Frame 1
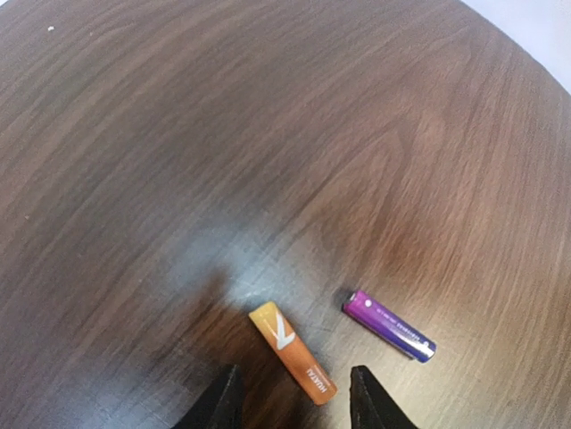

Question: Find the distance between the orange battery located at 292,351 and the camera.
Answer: 10.1 cm

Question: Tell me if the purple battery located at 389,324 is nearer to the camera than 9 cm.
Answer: no

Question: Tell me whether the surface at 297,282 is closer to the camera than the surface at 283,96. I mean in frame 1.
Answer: yes

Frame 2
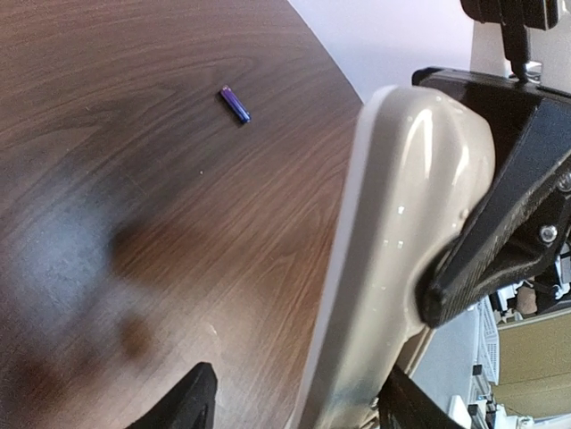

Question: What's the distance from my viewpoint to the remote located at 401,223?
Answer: 5.5 cm

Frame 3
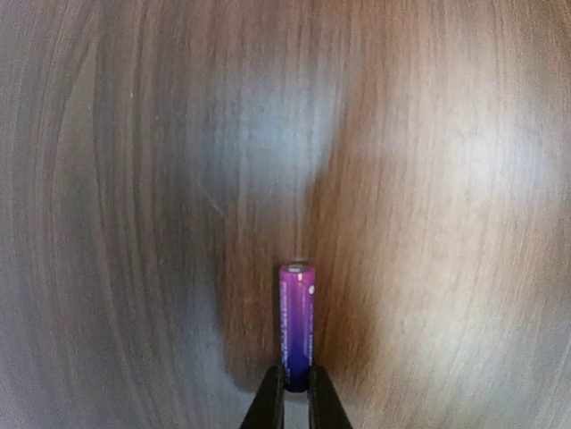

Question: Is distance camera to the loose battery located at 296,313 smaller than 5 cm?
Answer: no

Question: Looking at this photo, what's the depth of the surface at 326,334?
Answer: 9.5 cm

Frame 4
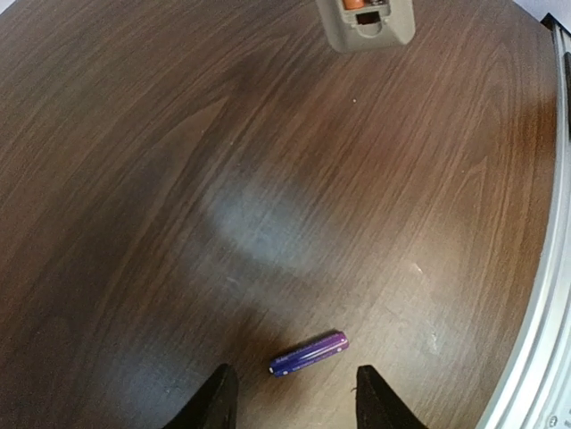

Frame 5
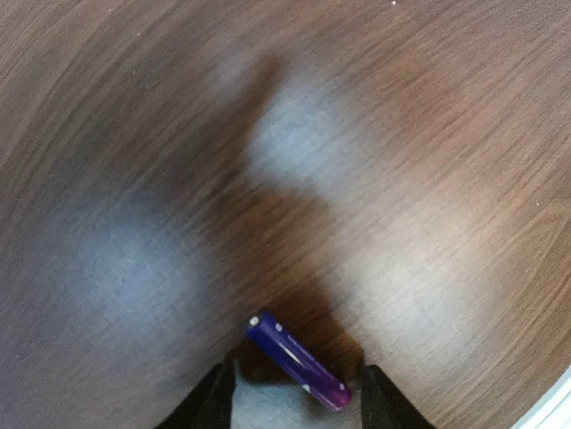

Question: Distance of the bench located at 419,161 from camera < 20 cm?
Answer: yes

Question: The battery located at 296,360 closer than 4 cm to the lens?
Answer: no

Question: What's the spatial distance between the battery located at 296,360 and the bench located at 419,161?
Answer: 7.5 cm

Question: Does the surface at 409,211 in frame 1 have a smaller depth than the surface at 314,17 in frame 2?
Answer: yes

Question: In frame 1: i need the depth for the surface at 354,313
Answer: 11.0 cm

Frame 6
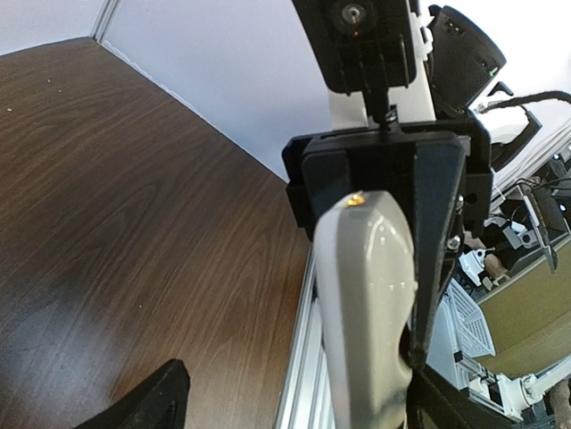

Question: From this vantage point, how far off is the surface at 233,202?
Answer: 49.8 cm

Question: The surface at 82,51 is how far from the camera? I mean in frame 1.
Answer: 14.4 cm

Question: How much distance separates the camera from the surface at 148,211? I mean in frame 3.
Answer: 9.6 cm

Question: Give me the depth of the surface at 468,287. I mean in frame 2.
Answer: 6.2 cm

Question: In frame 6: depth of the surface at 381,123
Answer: 12.6 cm

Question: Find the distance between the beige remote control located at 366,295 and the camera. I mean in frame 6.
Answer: 6.1 cm

